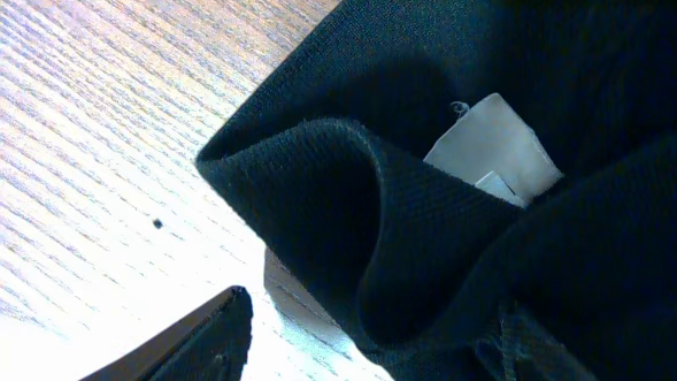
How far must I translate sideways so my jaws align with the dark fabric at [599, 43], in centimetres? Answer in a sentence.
To line the gripper up with the dark fabric at [599, 43], it needs to move 5.2 cm right.

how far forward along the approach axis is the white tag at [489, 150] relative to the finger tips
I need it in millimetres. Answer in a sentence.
Along the gripper's pointing direction, the white tag at [489, 150] lies ahead of the fingertips by 13 mm.

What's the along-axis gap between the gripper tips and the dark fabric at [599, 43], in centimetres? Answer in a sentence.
The fingertips would draw even with the dark fabric at [599, 43] after a forward move of 1.6 cm.

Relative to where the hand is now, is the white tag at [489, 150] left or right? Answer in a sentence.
In this image, the white tag at [489, 150] sits on the gripper's right.

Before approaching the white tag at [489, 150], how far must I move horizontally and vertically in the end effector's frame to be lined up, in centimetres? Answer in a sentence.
To line the gripper up with the white tag at [489, 150] in its own frame, it should move 3.0 cm right and 3.8 cm up.

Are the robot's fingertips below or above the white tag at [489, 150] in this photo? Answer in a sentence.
In the photo, the robot's fingertips are below the white tag at [489, 150].

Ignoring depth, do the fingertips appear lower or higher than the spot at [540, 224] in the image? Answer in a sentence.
The fingertips are lower in the image.

